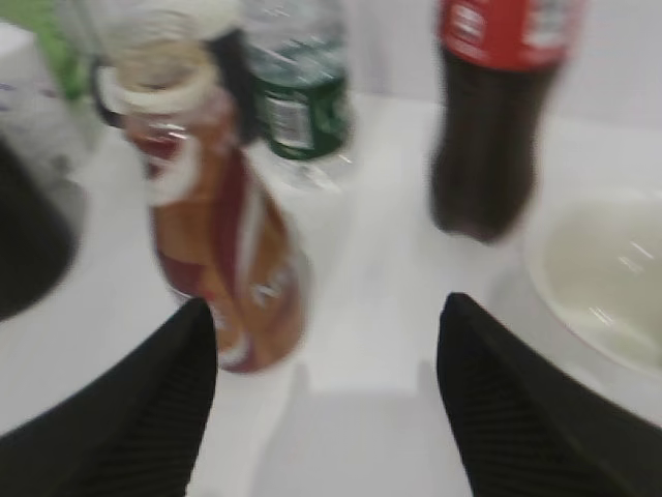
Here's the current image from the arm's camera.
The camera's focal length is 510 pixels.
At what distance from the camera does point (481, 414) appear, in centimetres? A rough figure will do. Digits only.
9
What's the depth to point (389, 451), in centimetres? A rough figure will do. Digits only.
22
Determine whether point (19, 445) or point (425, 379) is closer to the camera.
point (19, 445)
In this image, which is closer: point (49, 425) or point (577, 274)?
point (49, 425)
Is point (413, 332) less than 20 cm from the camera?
No.
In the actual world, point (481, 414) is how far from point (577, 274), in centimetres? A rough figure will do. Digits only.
18
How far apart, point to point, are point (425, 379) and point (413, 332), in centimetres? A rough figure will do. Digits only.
3
